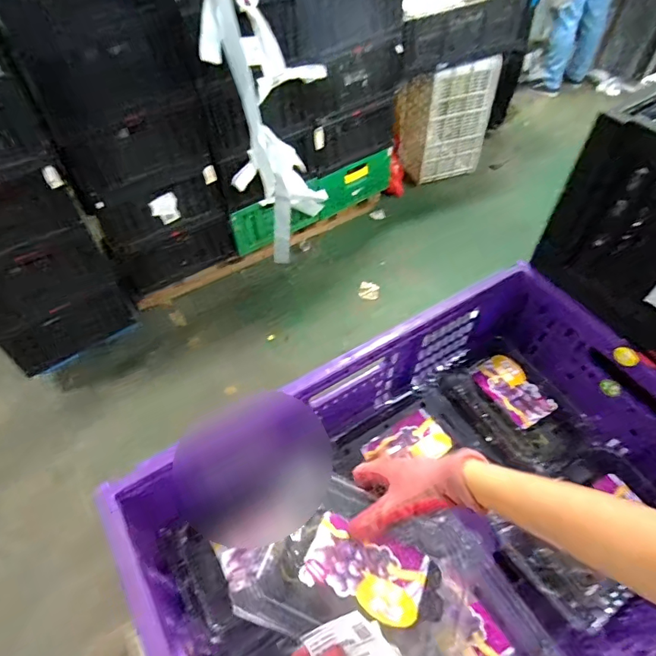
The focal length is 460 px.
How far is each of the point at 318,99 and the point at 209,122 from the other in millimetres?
415

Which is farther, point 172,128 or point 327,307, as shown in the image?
point 327,307

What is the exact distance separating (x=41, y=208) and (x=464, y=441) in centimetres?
127.2

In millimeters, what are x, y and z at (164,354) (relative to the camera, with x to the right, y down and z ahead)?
(-626, 101, 1768)

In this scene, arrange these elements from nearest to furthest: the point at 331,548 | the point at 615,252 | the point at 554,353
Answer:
the point at 331,548, the point at 615,252, the point at 554,353

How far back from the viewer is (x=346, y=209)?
6.946 feet

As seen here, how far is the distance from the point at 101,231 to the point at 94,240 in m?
0.037

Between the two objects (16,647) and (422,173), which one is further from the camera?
(422,173)

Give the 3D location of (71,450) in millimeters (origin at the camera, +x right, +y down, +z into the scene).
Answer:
(-917, 436, 1649)

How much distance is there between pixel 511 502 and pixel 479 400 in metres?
0.329

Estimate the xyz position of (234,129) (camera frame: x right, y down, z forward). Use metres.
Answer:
(-0.302, -0.640, 1.494)

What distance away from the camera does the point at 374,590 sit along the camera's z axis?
40.6cm

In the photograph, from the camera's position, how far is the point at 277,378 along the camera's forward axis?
211.6 centimetres

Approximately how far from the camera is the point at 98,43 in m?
1.180

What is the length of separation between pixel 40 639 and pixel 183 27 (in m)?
1.941

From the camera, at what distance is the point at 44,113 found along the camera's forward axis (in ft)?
3.839

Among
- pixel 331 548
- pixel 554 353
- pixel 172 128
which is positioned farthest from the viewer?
pixel 172 128

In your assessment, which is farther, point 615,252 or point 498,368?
point 498,368

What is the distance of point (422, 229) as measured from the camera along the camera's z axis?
232.5 centimetres

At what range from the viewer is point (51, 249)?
1.384m

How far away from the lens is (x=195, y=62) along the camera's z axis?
130.9 centimetres

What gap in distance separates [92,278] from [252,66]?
83.4 cm

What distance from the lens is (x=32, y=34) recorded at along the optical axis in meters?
1.081
